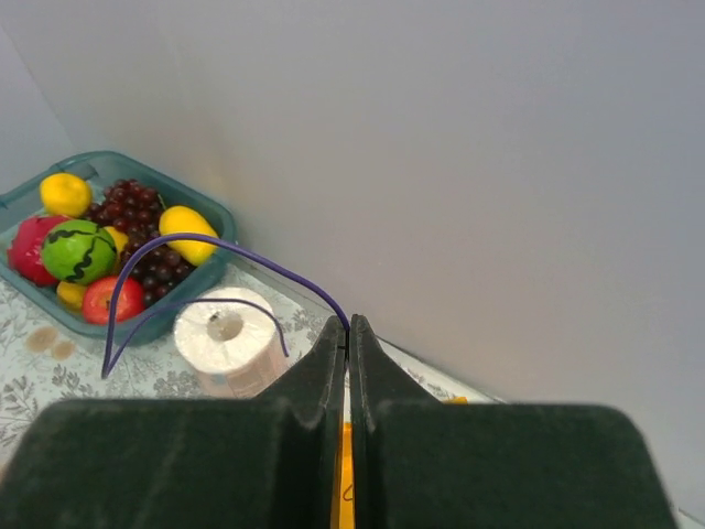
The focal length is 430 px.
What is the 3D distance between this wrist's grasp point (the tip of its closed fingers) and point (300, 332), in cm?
45.1

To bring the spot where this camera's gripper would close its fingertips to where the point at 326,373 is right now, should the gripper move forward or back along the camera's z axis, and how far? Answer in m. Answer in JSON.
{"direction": "back", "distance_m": 0.056}

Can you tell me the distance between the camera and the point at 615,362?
15.52 inches

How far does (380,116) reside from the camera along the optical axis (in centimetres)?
36.8

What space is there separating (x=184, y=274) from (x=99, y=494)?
583mm

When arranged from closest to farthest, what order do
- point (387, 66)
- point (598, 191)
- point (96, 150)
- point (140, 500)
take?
point (140, 500) < point (598, 191) < point (387, 66) < point (96, 150)

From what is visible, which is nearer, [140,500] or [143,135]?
[140,500]

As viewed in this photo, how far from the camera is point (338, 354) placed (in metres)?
0.106

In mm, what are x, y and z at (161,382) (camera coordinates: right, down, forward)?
(-242, 143, 543)

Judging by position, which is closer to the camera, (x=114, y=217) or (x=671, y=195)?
(x=671, y=195)

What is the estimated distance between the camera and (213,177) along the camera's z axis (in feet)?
1.948

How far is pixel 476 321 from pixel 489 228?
5.11 inches

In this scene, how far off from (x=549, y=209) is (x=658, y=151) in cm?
8.3

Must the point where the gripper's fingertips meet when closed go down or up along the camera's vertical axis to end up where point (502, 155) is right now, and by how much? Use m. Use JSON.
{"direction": "up", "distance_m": 0.105}

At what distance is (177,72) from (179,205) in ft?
0.746

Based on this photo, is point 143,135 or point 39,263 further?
point 143,135

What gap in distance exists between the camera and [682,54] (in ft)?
0.751

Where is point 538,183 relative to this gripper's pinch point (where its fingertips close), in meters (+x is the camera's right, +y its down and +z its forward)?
(0.141, -0.084, 0.175)

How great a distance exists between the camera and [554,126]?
0.291 m

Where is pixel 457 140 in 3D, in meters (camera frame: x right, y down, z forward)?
(0.083, -0.102, 0.340)

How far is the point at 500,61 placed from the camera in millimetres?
284

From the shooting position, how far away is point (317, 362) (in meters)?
0.100

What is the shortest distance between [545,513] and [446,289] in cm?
44.4

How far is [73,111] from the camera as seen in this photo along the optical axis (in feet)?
2.326

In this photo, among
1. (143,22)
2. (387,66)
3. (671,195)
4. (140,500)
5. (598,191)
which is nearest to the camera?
(140,500)

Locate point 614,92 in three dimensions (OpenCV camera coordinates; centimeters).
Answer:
(15.7, -10.7, 25.8)

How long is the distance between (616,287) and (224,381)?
37.8cm
